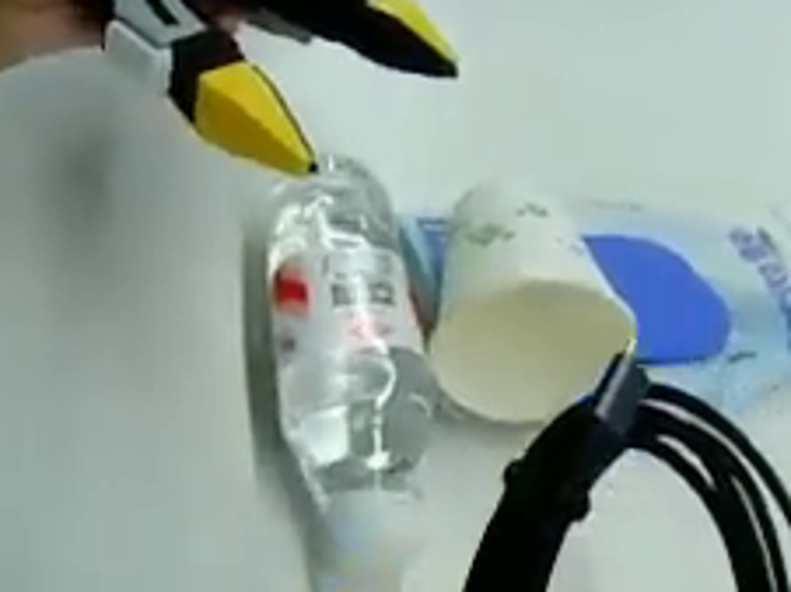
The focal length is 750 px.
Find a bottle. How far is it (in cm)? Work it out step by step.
Pixel: (355, 387)
Edges: (278, 400), (427, 378)
Span in the image = sqrt((427 - 278)^2 + (400 - 378)^2) = 151 px
True span: about 5.4 cm
Distance from the camera = focal length * true span / span in the image = 750 * 5.4 / 151 = 26.8 cm
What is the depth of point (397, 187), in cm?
40.7
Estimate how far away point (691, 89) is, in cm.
57.9
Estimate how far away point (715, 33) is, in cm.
68.4
